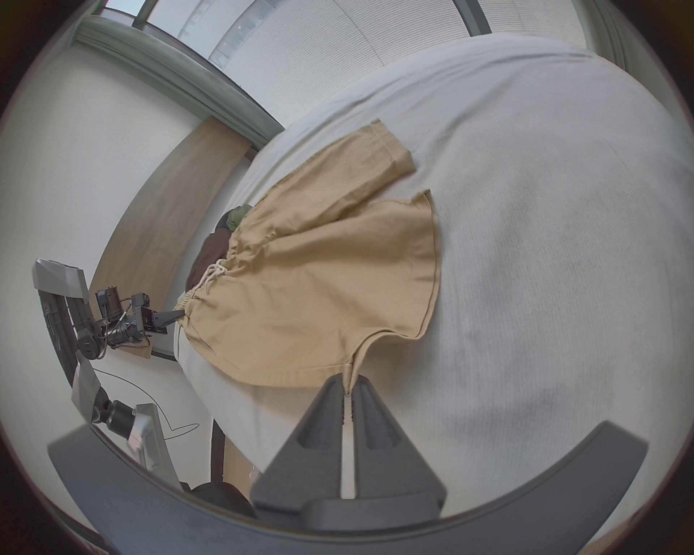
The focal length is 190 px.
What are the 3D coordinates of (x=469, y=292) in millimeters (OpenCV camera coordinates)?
(94, 11, 127)

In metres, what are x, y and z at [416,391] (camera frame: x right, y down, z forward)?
(0.053, 0.085, 0.123)

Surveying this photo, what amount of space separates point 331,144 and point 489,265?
0.40 meters

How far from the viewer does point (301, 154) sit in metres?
0.49

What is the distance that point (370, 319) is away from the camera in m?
0.16

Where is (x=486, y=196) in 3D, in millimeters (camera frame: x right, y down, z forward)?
(130, -76, 141)

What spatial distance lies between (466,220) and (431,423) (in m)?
0.17

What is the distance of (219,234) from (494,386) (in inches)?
28.07

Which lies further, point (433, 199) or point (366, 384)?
point (433, 199)

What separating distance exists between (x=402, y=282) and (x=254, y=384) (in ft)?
0.65

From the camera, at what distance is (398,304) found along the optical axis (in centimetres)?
15.6

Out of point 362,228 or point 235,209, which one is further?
point 235,209

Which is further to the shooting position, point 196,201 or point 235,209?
point 196,201

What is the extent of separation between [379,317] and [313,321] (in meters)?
0.08

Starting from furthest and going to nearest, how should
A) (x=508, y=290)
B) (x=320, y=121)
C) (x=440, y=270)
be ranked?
1. (x=320, y=121)
2. (x=440, y=270)
3. (x=508, y=290)

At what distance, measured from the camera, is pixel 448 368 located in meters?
0.12

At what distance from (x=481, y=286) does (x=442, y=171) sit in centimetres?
13.8

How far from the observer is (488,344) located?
10.6cm

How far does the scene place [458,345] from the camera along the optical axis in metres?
0.12

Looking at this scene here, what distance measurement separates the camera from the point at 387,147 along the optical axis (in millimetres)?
251

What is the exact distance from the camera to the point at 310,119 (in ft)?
2.38

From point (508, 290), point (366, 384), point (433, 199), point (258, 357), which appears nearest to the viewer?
point (366, 384)

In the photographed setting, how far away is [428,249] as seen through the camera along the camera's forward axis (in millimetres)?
156
